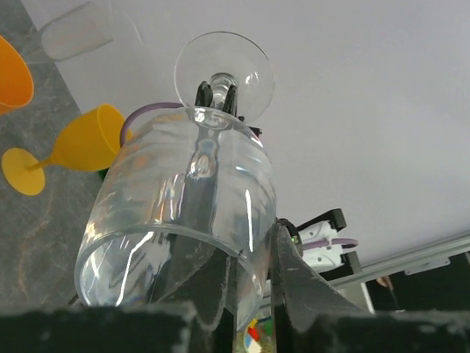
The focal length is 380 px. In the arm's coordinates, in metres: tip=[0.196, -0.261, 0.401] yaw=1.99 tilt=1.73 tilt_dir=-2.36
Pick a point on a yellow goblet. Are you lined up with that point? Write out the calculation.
Yellow goblet: at (87, 144)
Going straight down, the gripper lands: left of the image
Offset right in the image ≈ -0.005 m (measured parallel to the ground, though from here the point appears right of the landing spot)
Offset up in the image ≈ 0.349 m
Image right, in the arm's axes = (cos(yaw), sin(yaw)) = (cos(1.99), sin(1.99)) = (-0.407, 0.913)
Image up, in the arm's axes = (-sin(yaw), cos(yaw)) = (-0.913, -0.407)
Move = offset right * image right + offset up * image up = -0.005 * (-0.407, 0.913) + 0.349 * (-0.913, -0.407) = (-0.317, -0.147) m
Target = tip + move = (0.196, -0.261) + (-0.317, -0.147) = (-0.121, -0.408) m
Distance to move = sqrt((-0.317)^2 + (-0.147)^2) = 0.349 m
Lined up (within 0.02 m)? 0.349 >= 0.02, so no
